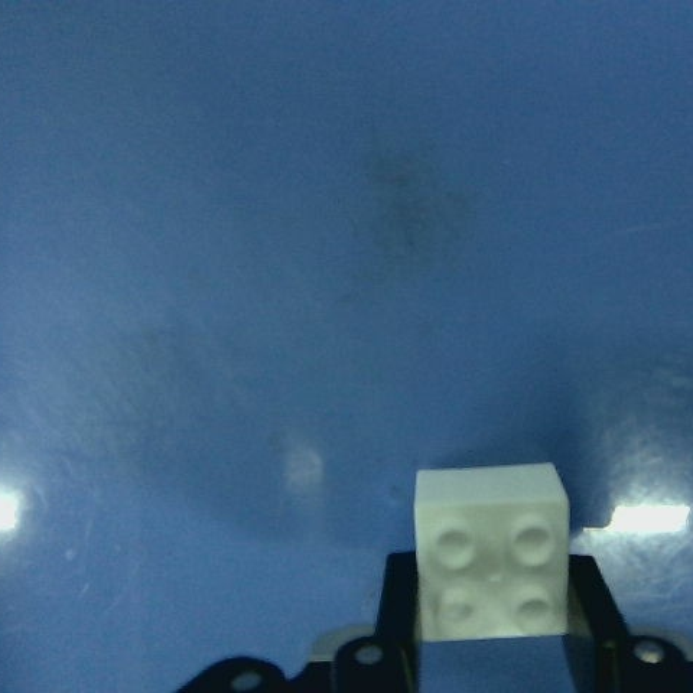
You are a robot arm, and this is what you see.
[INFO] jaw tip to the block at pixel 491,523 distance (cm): 2.6
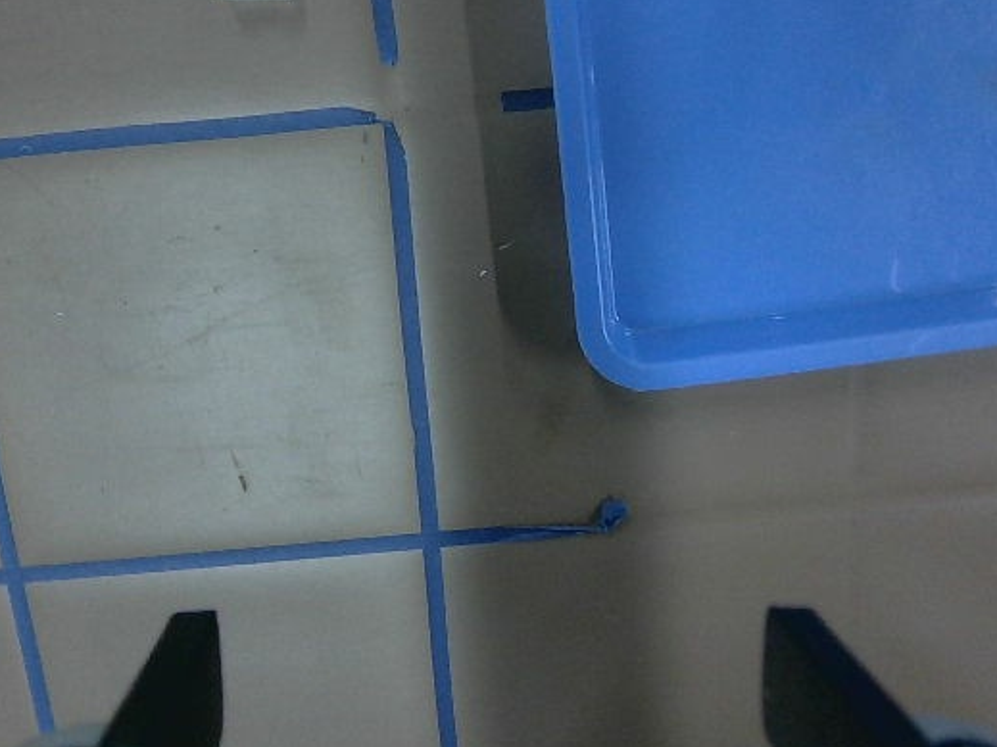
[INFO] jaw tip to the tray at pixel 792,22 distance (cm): 38.3
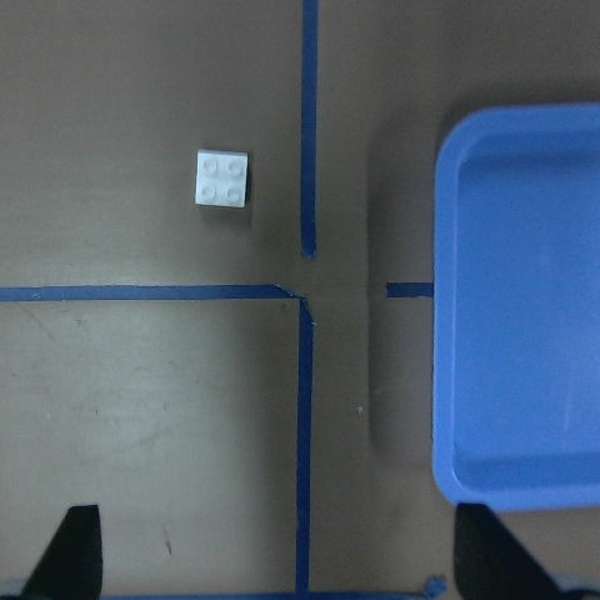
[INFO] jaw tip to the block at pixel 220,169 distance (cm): 25.7
